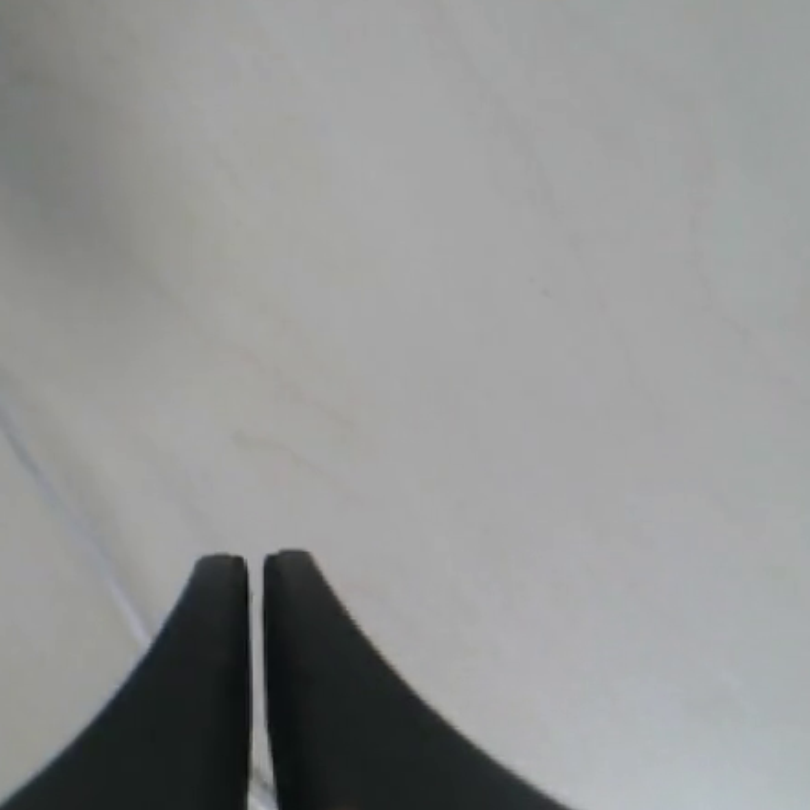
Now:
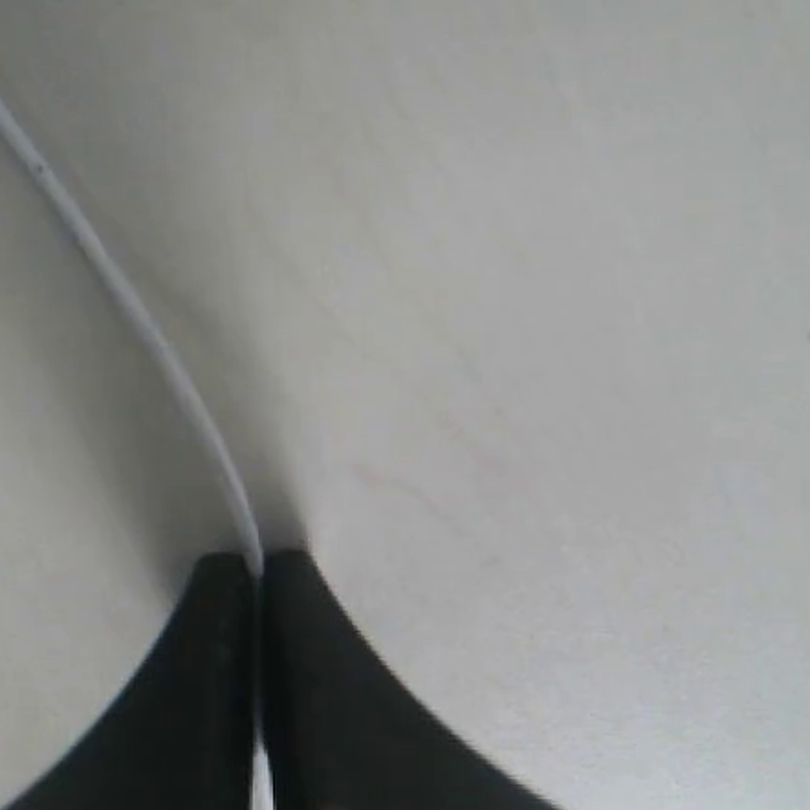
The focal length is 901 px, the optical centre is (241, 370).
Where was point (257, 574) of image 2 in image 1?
on the gripper
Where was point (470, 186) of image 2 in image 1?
[262, 220]
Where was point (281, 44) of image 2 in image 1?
[115, 140]
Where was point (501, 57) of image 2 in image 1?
[267, 131]
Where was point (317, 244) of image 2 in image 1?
[164, 275]
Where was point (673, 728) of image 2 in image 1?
[485, 601]
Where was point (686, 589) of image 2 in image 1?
[470, 491]
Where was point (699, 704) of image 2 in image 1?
[499, 579]
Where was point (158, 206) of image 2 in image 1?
[45, 262]
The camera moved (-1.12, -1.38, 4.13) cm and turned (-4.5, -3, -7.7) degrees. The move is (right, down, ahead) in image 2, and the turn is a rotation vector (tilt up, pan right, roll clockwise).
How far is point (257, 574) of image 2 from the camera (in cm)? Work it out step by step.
Same point in image 1: it moves with the camera, so can't triangulate
Depth by eye: about 11.1 cm
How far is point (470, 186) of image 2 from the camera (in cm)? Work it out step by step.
Same point in image 1: (262, 220)
Lens distortion: small
Corrected for the turn = (262, 220) rotated by (4.5, 3, 7.7) degrees = (335, 153)
Parallax in x = 335 - 470 = -135 px
Pixels from centre = 335 - 241 = 94 px
Depth = (focal length * move right - pixels from centre * move ahead) / parallax = (901 * (-1.12) - 94 * 4.13) / (-135) = (-1009.12 - 388.22) / (-135) = -1397.34 / (-135) = 10.4 cm
